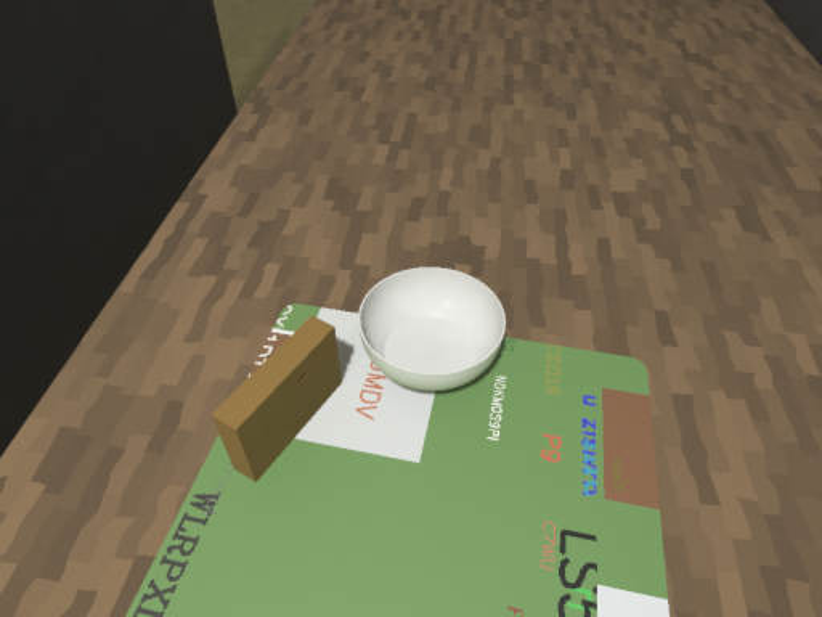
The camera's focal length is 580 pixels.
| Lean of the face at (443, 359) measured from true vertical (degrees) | 90 |
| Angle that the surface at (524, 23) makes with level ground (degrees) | 0 |
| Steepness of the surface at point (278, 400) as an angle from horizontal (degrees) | 89 |
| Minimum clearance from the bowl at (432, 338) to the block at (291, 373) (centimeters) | 1.9 |
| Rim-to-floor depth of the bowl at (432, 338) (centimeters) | 4.0 |
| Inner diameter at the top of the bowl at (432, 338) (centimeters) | 10.9 |
